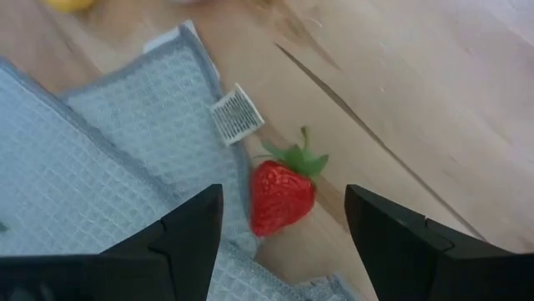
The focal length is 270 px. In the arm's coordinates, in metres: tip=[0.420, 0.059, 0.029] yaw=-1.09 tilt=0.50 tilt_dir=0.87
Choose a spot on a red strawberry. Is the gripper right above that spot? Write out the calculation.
Red strawberry: at (282, 194)
Going straight down, the gripper lands at: (293, 195)
Offset right in the image ≈ -0.004 m
Offset up in the image ≈ 0.000 m
Image right, in the arm's axes = (cos(yaw), sin(yaw)) = (cos(-1.09), sin(-1.09)) = (0.462, -0.887)
Image up, in the arm's axes = (-sin(yaw), cos(yaw)) = (0.887, 0.462)
Move = offset right * image right + offset up * image up = -0.004 * (0.462, -0.887) + 0.000 * (0.887, 0.462) = (-0.002, 0.004) m
Target = tip + move = (0.420, 0.059) + (-0.002, 0.004) = (0.418, 0.063) m
Length of the move = sqrt((-0.002)^2 + 0.004^2) = 0.004 m
Lined up (within 0.02 m)? 0.004 < 0.02, so yes
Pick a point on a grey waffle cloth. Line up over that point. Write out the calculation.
Grey waffle cloth: at (99, 159)
Going straight down, the gripper lands at: (293, 195)
Offset right in the image ≈ -0.115 m
Offset up in the image ≈ 0.017 m
Image right, in the arm's axes = (cos(yaw), sin(yaw)) = (cos(-1.09), sin(-1.09)) = (0.462, -0.887)
Image up, in the arm's axes = (-sin(yaw), cos(yaw)) = (0.887, 0.462)
Move = offset right * image right + offset up * image up = -0.115 * (0.462, -0.887) + 0.017 * (0.887, 0.462) = (-0.038, 0.110) m
Target = tip + move = (0.420, 0.059) + (-0.038, 0.110) = (0.382, 0.169) m
Length of the move = sqrt((-0.038)^2 + 0.110^2) = 0.116 m
Already lined up (within 0.02 m)? 0.116 >= 0.02, so no
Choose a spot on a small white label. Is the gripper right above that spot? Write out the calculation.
Small white label: at (235, 114)
Going straight down, the gripper lands at: (293, 195)
Offset right in the image ≈ -0.032 m
Offset up in the image ≈ 0.040 m
Image right, in the arm's axes = (cos(yaw), sin(yaw)) = (cos(-1.09), sin(-1.09)) = (0.462, -0.887)
Image up, in the arm's axes = (-sin(yaw), cos(yaw)) = (0.887, 0.462)
Move = offset right * image right + offset up * image up = -0.032 * (0.462, -0.887) + 0.040 * (0.887, 0.462) = (0.021, 0.047) m
Target = tip + move = (0.420, 0.059) + (0.021, 0.047) = (0.441, 0.106) m
Length of the move = sqrt(0.021^2 + 0.047^2) = 0.051 m
Lined up (within 0.02 m)? 0.051 >= 0.02, so no
